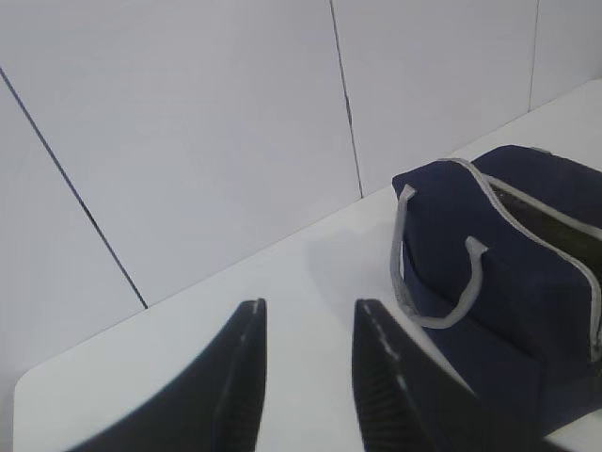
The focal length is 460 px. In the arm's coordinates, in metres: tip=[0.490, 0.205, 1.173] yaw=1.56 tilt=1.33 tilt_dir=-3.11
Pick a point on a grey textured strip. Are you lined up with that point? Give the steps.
Grey textured strip: pixel (594, 317)
Spot straight below the gripper: below the picture
Offset right in the picture ~ 0.181 m
Offset up in the picture ~ 0.159 m
Picture right, in the arm's axes = (cos(yaw), sin(yaw)) = (cos(1.56), sin(1.56)) = (0.011, 1.000)
Picture up, in the arm's axes = (-sin(yaw), cos(yaw)) = (-1.000, 0.011)
Move = offset right * picture right + offset up * picture up = 0.181 * (0.011, 1.000) + 0.159 * (-1.000, 0.011) = (-0.157, 0.183) m
New position = tip + move = (0.490, 0.205) + (-0.157, 0.183) = (0.333, 0.388) m
Length of the move = sqrt((-0.157)**2 + 0.183**2) = 0.241 m
Lined up (within 0.02 m)? 0.241 >= 0.02, so no
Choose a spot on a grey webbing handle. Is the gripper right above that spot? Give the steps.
Grey webbing handle: pixel (475, 249)
Spot straight below the gripper: below the picture
Offset right in the picture ~ 0.112 m
Offset up in the picture ~ 0.217 m
Picture right, in the arm's axes = (cos(yaw), sin(yaw)) = (cos(1.56), sin(1.56)) = (0.011, 1.000)
Picture up, in the arm's axes = (-sin(yaw), cos(yaw)) = (-1.000, 0.011)
Move = offset right * picture right + offset up * picture up = 0.112 * (0.011, 1.000) + 0.217 * (-1.000, 0.011) = (-0.216, 0.114) m
New position = tip + move = (0.490, 0.205) + (-0.216, 0.114) = (0.274, 0.319) m
Length of the move = sqrt((-0.216)**2 + 0.114**2) = 0.244 m
Lined up (within 0.02 m)? 0.244 >= 0.02, so no
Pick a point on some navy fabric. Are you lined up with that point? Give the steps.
Navy fabric: pixel (519, 347)
Spot straight below the gripper: below the picture
Offset right in the picture ~ 0.133 m
Offset up in the picture ~ 0.167 m
Picture right, in the arm's axes = (cos(yaw), sin(yaw)) = (cos(1.56), sin(1.56)) = (0.011, 1.000)
Picture up, in the arm's axes = (-sin(yaw), cos(yaw)) = (-1.000, 0.011)
Move = offset right * picture right + offset up * picture up = 0.133 * (0.011, 1.000) + 0.167 * (-1.000, 0.011) = (-0.166, 0.135) m
New position = tip + move = (0.490, 0.205) + (-0.166, 0.135) = (0.324, 0.340) m
Length of the move = sqrt((-0.166)**2 + 0.135**2) = 0.214 m
Lined up (within 0.02 m)? 0.214 >= 0.02, so no
